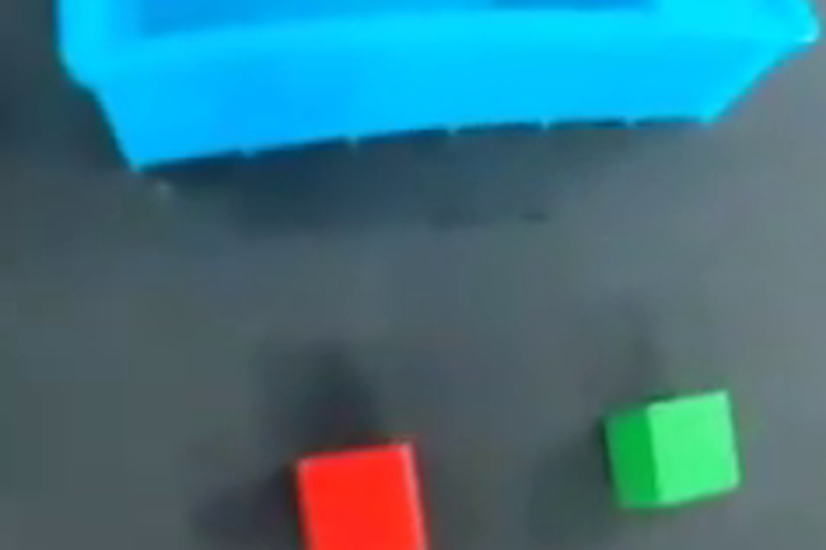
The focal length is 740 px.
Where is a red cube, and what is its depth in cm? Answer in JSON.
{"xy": [365, 506], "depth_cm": 18.9}
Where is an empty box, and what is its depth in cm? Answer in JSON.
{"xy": [407, 82], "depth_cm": 20.5}
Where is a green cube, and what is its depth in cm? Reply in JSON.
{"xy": [673, 450], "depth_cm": 19.8}
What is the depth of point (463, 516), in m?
0.218
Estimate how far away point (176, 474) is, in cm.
21.5
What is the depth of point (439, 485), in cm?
21.9
